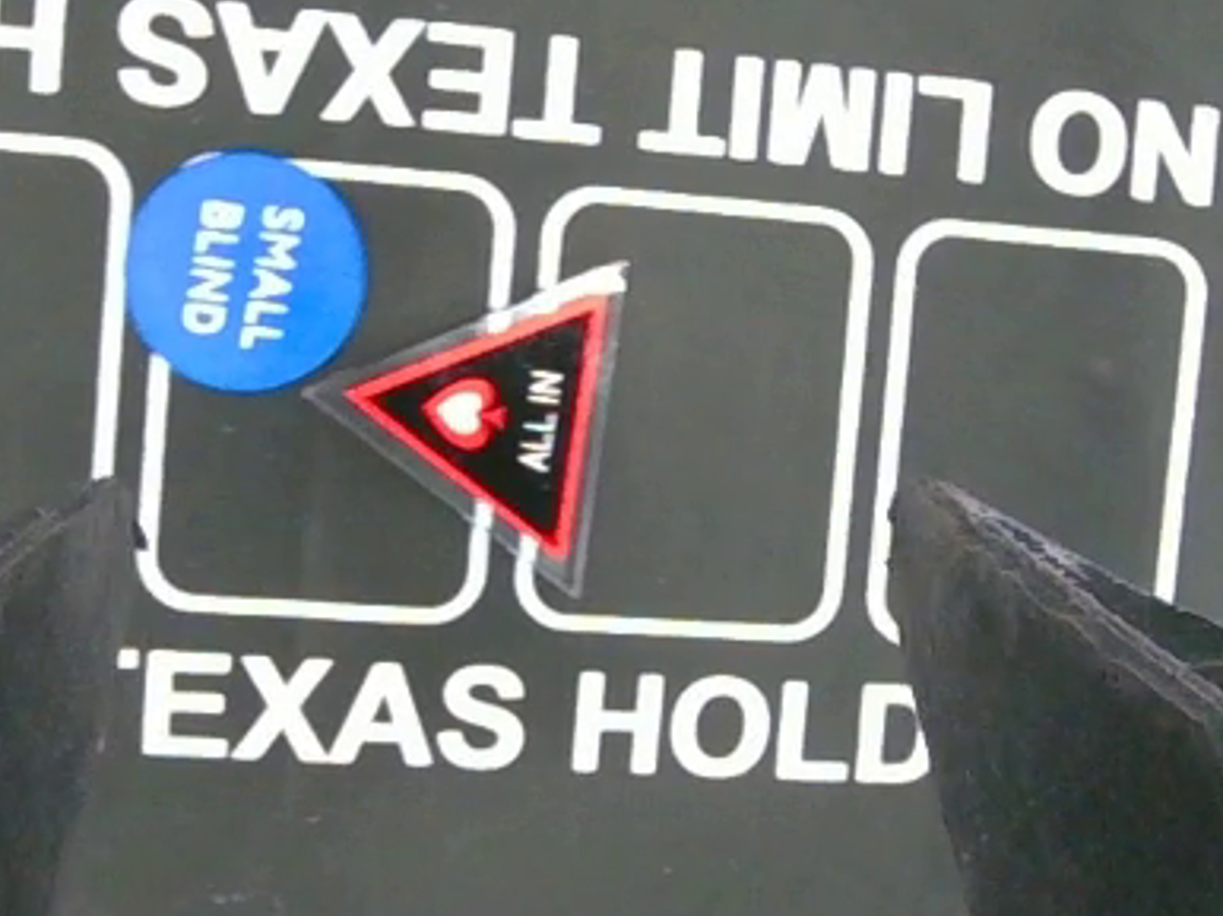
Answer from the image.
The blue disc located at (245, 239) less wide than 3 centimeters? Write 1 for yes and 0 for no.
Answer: 0
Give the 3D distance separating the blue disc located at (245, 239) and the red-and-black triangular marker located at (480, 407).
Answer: 5.9 centimeters.
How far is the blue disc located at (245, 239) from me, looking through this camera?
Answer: 28.0 centimeters.
